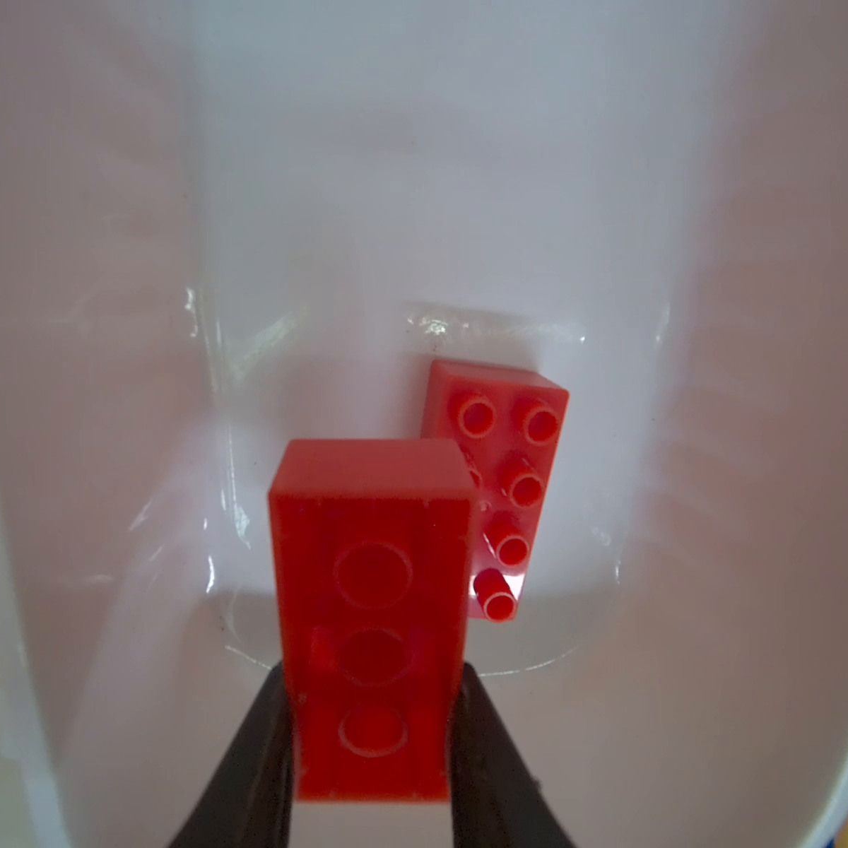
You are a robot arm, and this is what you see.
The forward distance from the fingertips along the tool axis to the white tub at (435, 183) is 7.1 centimeters.
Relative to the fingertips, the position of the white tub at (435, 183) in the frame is higher.
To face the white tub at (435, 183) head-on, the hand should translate 1.8 centimeters right and 8.3 centimeters up.
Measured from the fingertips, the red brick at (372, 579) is 3.2 centimeters away.
